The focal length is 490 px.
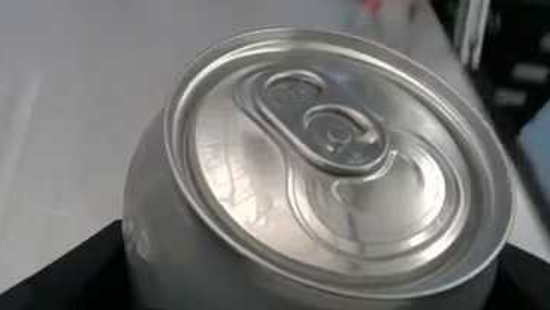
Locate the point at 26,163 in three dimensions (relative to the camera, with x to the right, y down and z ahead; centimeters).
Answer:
(-14.9, 0.5, 27.4)

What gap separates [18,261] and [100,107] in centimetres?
12.1

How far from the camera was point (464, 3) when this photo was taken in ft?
1.595

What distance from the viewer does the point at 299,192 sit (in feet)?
0.229

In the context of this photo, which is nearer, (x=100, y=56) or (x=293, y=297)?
(x=293, y=297)

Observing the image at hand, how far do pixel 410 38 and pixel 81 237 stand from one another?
359 millimetres

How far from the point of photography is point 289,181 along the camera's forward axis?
0.232 feet

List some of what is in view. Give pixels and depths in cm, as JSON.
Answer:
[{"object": "silver-and-red beverage can", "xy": [325, 181], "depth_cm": 7.2}]

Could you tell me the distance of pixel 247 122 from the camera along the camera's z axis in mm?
76

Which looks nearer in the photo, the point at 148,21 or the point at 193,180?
the point at 193,180

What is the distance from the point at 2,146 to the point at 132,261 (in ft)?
0.799

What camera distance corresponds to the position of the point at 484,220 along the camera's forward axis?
0.075 metres

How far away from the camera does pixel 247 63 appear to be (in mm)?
85

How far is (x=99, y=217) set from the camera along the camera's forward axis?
10.45 inches

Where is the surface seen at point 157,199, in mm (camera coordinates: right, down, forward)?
(-18, 7, 73)

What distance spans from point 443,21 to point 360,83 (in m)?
0.476

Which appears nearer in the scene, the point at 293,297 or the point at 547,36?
the point at 293,297

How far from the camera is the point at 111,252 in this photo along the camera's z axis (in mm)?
84
